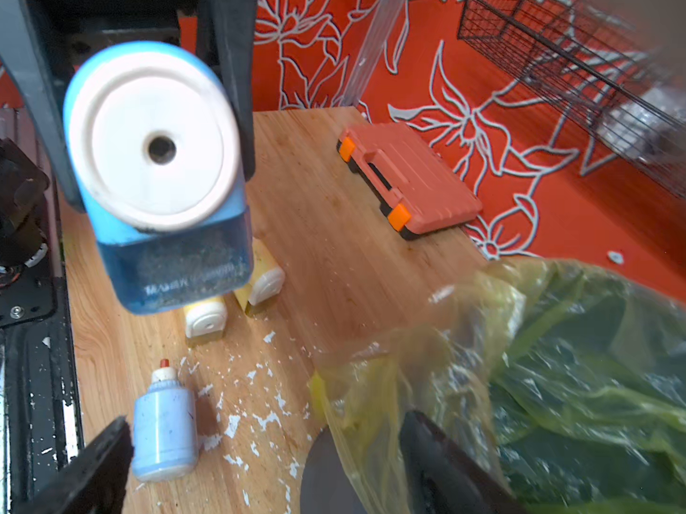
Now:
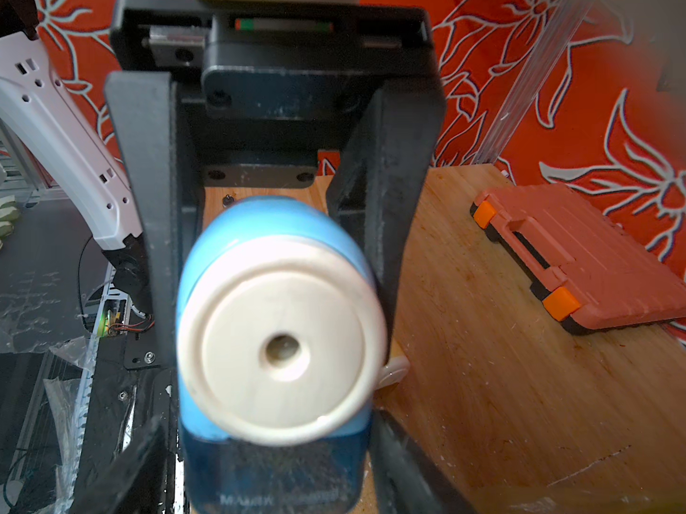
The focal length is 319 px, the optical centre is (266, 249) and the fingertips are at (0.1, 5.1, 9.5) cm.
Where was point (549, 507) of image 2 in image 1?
[375, 348]
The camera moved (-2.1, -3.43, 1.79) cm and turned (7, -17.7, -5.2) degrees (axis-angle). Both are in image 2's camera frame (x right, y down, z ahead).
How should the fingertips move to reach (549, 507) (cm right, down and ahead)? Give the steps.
Same point in image 1: (375, 348)
Lens distortion: small, but non-square pixels can throw off triangulation
Estimated depth ≈ 22.3 cm
Right of the camera ≈ 19.9 cm
Down from the camera ≈ 16.9 cm
Offset = (right, down, depth) - fingertips = (19.9, 16.9, 22.3) - (0.1, 5.1, 9.5) = (19.8, 11.8, 12.8) cm
Between the fingers? no
